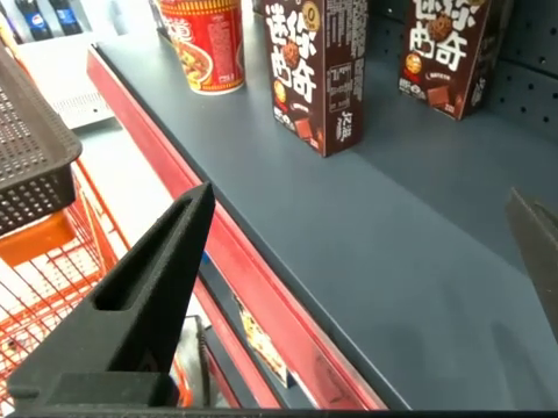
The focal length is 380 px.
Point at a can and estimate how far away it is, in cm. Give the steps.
Pixel: (201, 21)
Edge pixels: (175, 48), (242, 45)
Apparent size = sqrt((242 - 175)^2 + (48 - 45)^2) = 67 px
Physical size ≈ 6.6 cm
Distance = focal length * physical size / apparent size = 380 * 6.6 / 67 = 37.4 cm
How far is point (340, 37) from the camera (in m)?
0.27
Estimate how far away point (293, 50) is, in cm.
29.5
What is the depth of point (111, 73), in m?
0.43
